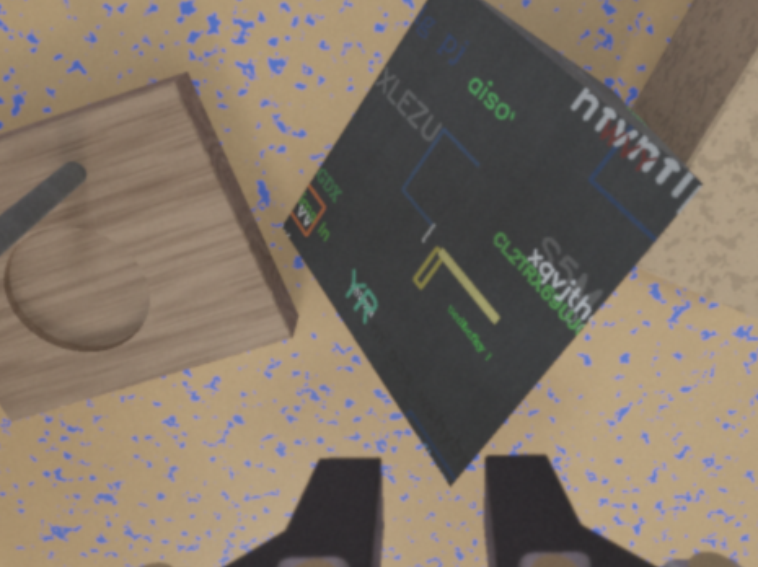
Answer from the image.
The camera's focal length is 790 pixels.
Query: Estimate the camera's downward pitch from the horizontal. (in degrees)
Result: 62
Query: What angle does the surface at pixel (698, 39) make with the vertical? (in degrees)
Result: 0
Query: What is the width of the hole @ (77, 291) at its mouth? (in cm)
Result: 3.8
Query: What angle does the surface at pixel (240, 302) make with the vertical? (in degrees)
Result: 90
